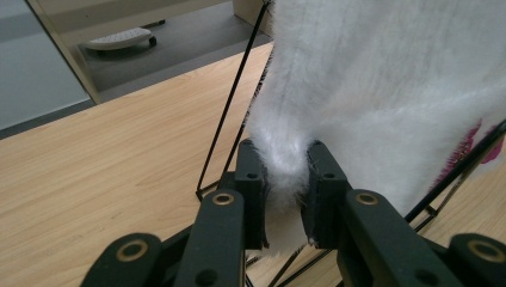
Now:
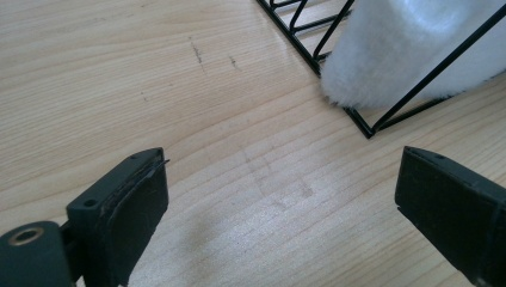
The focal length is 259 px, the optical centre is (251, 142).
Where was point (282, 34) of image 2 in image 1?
hidden
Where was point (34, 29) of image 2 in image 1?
[23, 254]
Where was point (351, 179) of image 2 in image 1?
out of view
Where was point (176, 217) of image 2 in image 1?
out of view
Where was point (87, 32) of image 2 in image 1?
[67, 253]
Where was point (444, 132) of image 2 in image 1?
out of view
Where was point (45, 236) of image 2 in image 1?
on the gripper
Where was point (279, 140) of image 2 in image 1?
out of view
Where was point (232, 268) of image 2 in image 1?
out of view
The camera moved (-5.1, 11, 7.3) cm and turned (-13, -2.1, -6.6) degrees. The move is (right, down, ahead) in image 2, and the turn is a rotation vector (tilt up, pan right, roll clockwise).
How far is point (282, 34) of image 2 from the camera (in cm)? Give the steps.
Match in image 1: hidden, so can't triangulate
Estimated depth ~ 19.2 cm
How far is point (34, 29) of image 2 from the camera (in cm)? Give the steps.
Match in image 1: (23, 254)
Lens distortion: small
With the camera's turn undone = (23, 254) rotated by (13, 2.1, 6.6) degrees = (44, 164)
Disparity in y = 164 - 29 = 135 px
Pixels from centre = 164 - 142 = 22 px
Depth = (focal length * move down - pixels from centre * move ahead) / disparity = (259 * 11 - 22 * 7.3) / 135 = (2849 - 160.6) / 135 = 2688.4 / 135 = 19.9 cm
